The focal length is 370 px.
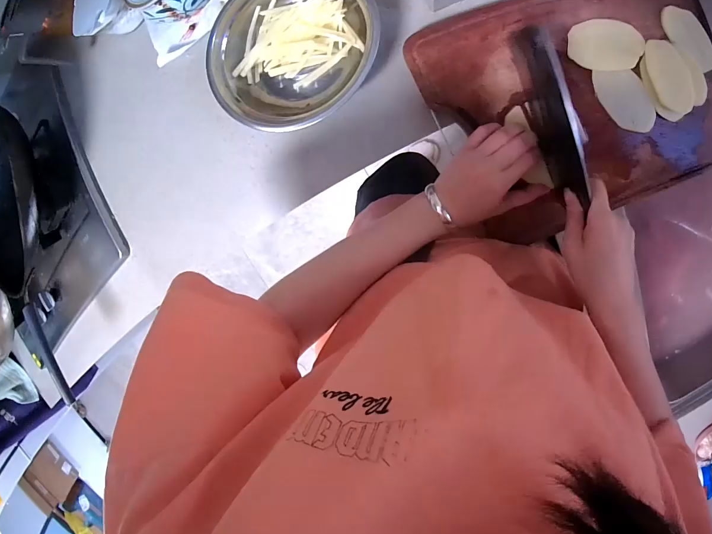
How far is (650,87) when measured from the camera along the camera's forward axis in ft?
0.886

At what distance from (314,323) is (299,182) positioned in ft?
0.600

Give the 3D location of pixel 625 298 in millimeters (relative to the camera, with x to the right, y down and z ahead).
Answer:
(227, 26, 247)

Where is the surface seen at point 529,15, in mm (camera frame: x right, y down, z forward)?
(161, -267, 281)

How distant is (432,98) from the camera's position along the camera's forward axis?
338 mm

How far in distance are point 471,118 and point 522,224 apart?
0.422 feet

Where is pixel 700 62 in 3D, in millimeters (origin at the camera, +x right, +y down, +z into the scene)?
(381, -259, 230)

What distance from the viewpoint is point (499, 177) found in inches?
12.19

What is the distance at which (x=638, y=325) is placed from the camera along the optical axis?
9.79 inches

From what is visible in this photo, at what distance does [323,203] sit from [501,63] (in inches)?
41.40

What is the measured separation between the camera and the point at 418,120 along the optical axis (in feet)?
1.217

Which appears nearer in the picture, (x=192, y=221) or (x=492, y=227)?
(x=492, y=227)

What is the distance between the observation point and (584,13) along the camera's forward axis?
26.3cm

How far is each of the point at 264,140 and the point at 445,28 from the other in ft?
0.786

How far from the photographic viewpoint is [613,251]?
0.811 ft

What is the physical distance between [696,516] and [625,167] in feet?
1.214

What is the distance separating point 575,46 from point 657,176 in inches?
7.25

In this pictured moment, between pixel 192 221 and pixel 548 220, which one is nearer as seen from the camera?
pixel 548 220

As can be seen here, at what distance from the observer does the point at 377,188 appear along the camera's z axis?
0.590 meters

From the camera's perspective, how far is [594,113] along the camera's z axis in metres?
0.304
